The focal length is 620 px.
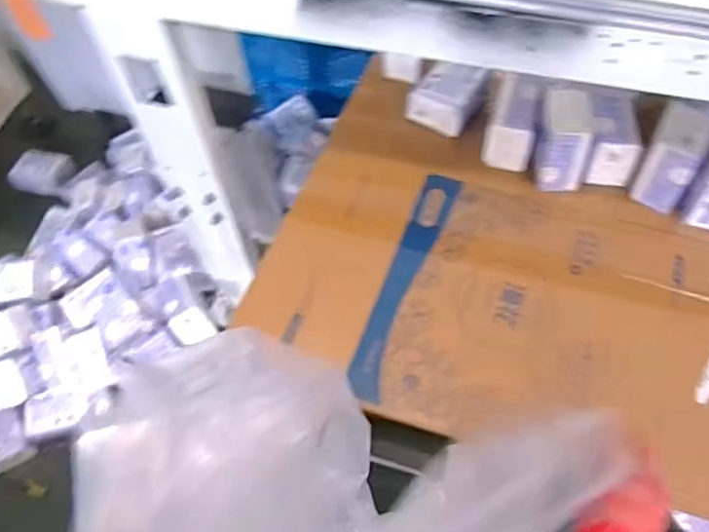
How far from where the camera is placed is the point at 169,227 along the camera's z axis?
139.2cm

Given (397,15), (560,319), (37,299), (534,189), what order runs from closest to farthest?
(397,15), (560,319), (534,189), (37,299)

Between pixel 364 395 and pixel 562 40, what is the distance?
47.7 cm

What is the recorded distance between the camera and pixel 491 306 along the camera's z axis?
2.684 ft

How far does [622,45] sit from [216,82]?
60.8cm

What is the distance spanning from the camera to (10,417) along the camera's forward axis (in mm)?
1288

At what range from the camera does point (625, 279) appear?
2.699 feet

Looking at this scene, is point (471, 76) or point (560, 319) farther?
point (471, 76)

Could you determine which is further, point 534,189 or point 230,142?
point 230,142

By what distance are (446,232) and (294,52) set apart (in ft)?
2.150

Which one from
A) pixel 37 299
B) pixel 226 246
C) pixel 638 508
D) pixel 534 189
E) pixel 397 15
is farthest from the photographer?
pixel 37 299

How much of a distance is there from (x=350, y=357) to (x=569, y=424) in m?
0.368

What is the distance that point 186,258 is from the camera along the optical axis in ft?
4.418

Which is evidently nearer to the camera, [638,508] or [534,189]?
[638,508]

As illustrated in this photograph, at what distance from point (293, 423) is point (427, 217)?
477mm

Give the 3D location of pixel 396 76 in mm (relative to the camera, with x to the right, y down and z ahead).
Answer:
(73, -323, 1034)

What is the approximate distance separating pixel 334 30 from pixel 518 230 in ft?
1.250

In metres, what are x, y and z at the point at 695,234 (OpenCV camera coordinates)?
(0.482, -0.044, 0.838)

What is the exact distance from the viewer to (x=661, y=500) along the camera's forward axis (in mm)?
458

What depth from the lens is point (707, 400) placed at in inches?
29.00

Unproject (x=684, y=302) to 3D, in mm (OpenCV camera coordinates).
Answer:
(443, 49, 804)

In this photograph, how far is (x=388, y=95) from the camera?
3.377 ft

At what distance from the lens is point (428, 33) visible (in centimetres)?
63.6
